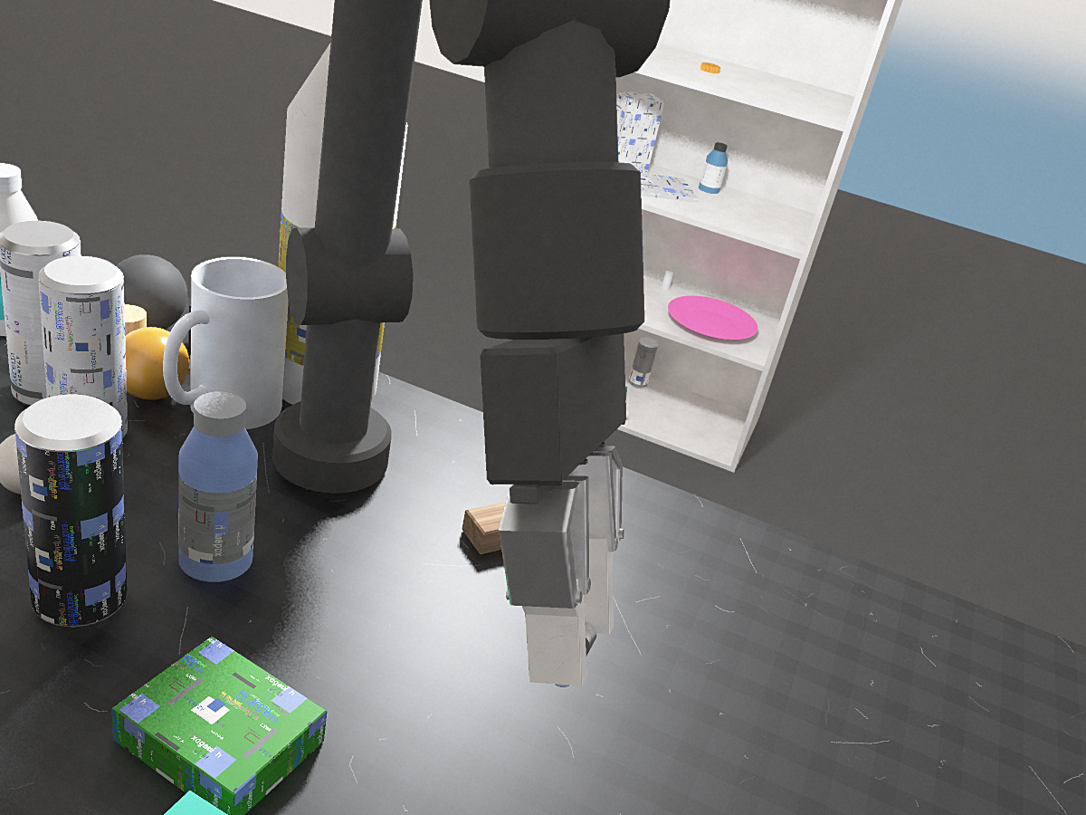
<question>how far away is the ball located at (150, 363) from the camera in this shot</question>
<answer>Approximately 79.2 centimeters</answer>
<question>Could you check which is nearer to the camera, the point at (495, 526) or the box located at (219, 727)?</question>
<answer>The box located at (219, 727)</answer>
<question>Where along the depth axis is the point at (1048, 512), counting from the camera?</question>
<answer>Approximately 269.1 centimeters</answer>
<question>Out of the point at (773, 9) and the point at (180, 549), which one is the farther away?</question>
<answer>The point at (773, 9)</answer>
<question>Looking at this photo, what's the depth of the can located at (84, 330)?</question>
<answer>Approximately 70.2 centimeters</answer>
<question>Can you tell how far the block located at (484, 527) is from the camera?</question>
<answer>Approximately 73.4 centimeters</answer>
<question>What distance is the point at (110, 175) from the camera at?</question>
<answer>Approximately 341.9 centimeters</answer>
